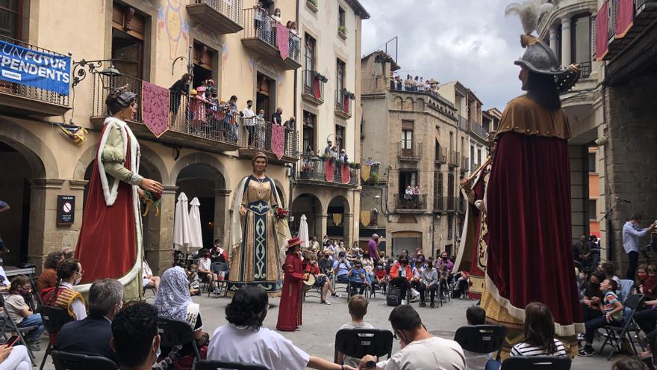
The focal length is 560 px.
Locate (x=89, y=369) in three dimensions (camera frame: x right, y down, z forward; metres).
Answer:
(-1.34, 1.03, 3.14)

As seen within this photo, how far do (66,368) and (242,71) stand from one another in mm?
15345

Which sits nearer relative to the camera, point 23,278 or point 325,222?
point 23,278

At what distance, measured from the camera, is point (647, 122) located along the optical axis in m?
12.4

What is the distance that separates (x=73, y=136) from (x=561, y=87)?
917cm

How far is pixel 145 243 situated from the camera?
47.2 ft

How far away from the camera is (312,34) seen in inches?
904

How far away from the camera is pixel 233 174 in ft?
57.1

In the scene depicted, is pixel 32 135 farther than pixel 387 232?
No

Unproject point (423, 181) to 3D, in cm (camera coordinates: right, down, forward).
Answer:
(588, -23, 3462)

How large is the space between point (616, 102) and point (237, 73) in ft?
35.0

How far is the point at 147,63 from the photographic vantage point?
13.7 meters

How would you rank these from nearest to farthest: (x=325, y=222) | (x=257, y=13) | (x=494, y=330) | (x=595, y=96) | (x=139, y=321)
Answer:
1. (x=139, y=321)
2. (x=494, y=330)
3. (x=595, y=96)
4. (x=257, y=13)
5. (x=325, y=222)

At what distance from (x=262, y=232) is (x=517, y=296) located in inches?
205

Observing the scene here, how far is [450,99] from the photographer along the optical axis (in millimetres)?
40469

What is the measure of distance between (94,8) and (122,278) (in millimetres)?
8444

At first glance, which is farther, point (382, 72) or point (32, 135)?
point (382, 72)

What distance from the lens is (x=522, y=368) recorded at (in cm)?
363

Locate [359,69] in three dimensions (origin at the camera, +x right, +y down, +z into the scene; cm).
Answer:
(153, -572, 2775)

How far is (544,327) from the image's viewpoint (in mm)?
4039

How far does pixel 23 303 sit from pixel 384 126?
1107 inches

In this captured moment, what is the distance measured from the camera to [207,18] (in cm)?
1530

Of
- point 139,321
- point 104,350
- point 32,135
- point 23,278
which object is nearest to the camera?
point 139,321
